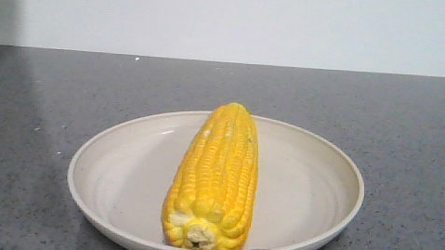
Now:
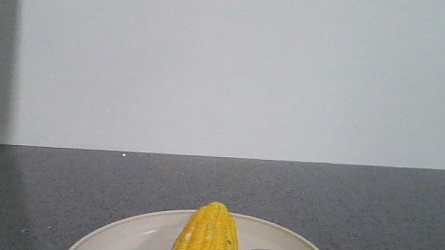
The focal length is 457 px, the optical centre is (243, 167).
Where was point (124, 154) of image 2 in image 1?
[137, 58]
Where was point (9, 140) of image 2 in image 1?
[17, 42]
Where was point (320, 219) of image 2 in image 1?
[343, 125]
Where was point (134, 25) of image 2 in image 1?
out of view
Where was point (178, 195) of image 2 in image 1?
[195, 99]
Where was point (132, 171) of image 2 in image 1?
[146, 75]
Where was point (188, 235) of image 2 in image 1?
[206, 132]
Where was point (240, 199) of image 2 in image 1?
[259, 104]
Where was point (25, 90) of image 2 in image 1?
out of view
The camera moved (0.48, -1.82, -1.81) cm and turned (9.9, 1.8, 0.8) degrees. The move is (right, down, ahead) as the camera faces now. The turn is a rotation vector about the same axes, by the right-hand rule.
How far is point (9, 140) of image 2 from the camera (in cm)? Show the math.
In image 1: (17, 42)
Lens distortion: small
Corrected for the turn = (17, 42) rotated by (-9.9, -1.8, -0.8) degrees = (5, 126)
Disparity in y = 126 - 140 = -14 px
Pixels from centre = 126 - 167 = -41 px
Depth = (focal length * move down - pixels from centre * move ahead) / disparity = (457 * (-1.82) - (-41) * (-1.81)) / (-14) = (-831.74 - 74.21) / (-14) = -905.95 / (-14) = 64.7 cm
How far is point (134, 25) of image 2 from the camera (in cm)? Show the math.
In image 1: out of view, so can't triangulate
Estimated depth: about 61.8 cm
